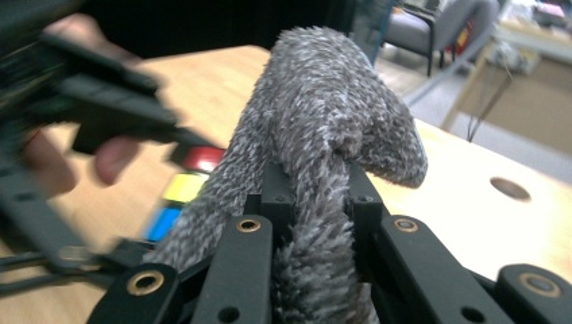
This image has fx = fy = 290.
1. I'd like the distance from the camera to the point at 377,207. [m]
0.075 meters.
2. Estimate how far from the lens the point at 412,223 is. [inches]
2.8 inches.
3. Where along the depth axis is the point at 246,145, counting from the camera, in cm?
10.1 centimeters.
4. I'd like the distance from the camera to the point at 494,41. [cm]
124.4 centimeters.
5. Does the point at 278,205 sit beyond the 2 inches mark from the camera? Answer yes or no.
Yes.
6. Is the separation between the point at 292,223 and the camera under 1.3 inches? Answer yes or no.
No.
